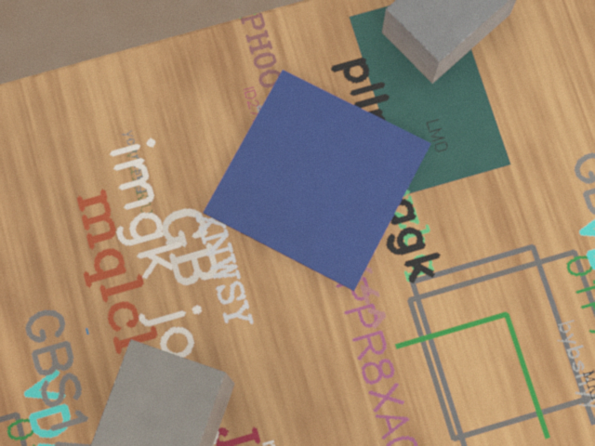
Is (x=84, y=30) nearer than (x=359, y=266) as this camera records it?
No

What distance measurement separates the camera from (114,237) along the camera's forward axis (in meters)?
0.53

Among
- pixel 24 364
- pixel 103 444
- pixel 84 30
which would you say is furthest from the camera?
pixel 84 30

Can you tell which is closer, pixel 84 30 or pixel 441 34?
pixel 441 34

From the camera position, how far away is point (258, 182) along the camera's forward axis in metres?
0.53

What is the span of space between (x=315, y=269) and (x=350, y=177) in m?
0.05

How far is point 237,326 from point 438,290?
9.2cm

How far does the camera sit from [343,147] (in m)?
0.53

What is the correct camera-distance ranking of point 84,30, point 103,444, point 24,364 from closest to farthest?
1. point 103,444
2. point 24,364
3. point 84,30

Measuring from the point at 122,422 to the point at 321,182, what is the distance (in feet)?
0.49

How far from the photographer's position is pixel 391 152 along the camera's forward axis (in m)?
0.53

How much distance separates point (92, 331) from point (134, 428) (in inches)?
3.19

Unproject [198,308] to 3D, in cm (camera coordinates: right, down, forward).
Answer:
(-4.5, 3.9, 51.8)

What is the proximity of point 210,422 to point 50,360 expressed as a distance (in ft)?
0.31

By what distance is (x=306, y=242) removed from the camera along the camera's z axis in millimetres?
522

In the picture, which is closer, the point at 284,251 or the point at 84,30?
the point at 284,251

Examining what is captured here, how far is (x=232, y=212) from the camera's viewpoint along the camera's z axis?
0.53 m

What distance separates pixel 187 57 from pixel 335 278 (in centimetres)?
12.8

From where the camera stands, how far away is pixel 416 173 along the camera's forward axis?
53.1cm

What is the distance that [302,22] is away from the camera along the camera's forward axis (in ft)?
1.80

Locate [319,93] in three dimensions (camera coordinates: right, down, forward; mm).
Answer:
(10, -61, 537)

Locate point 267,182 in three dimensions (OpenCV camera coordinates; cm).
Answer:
(-1.4, -1.9, 52.8)

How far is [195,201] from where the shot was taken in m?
0.53
